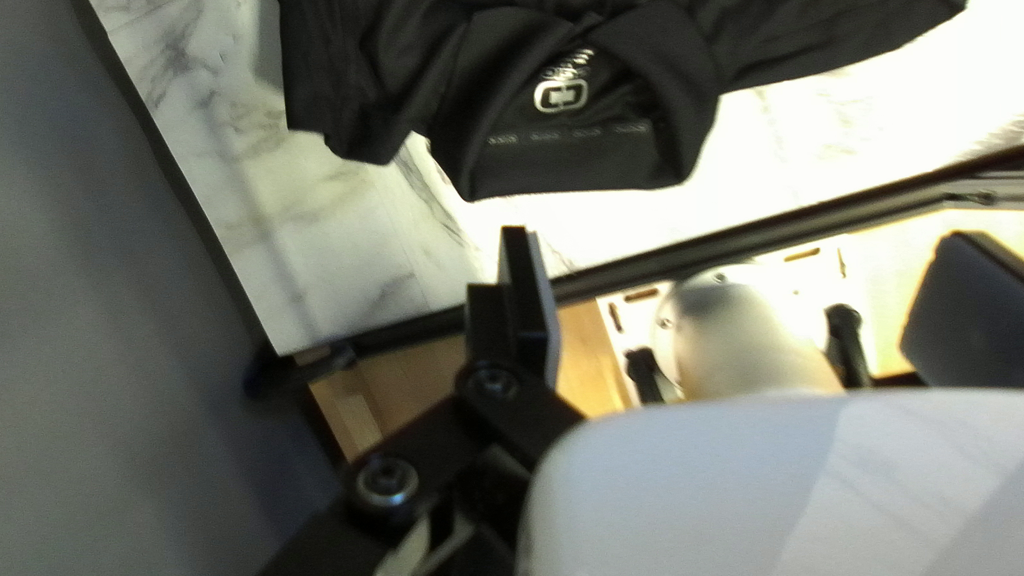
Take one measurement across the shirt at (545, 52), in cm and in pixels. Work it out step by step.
True size ≈ 39.2 cm
Edges: (282, 52), (882, 52)
Apparent size = 882 - 282 = 600 px
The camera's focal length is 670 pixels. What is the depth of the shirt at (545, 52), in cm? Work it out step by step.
Distance from the camera = focal length × true size / apparent size = 670 × 39.2 / 600 = 43.8 cm
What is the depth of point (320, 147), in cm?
53.7
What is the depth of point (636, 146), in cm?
47.1
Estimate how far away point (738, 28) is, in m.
0.428
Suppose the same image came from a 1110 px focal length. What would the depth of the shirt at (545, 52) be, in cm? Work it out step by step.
Distance from the camera = focal length × true size / apparent size = 1110 × 39.2 / 600 = 72.5 cm
